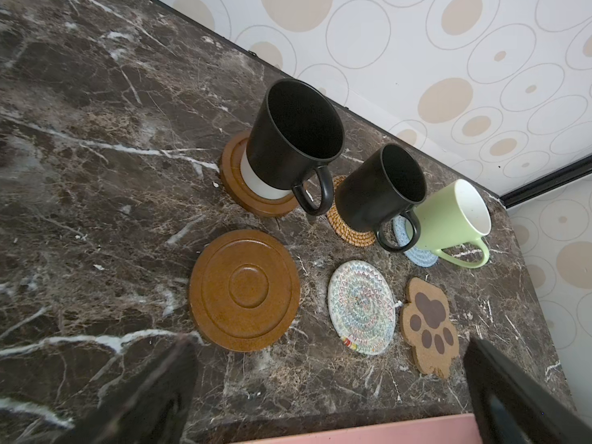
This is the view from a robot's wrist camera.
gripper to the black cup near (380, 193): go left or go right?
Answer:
right
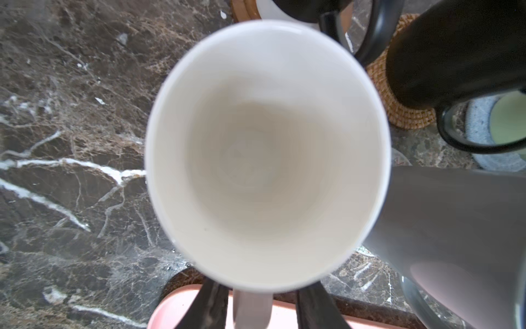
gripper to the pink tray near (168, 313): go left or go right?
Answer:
left
